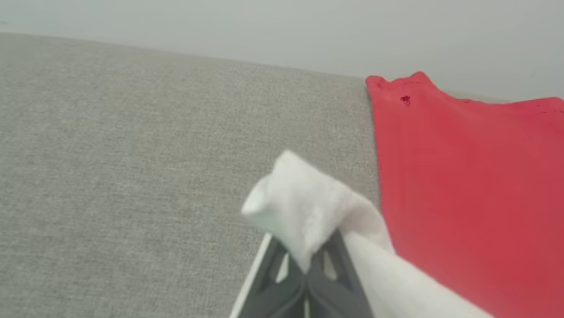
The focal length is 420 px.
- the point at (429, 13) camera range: 0.510 meters
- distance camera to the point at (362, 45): 0.540 meters
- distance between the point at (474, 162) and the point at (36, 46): 0.336 meters
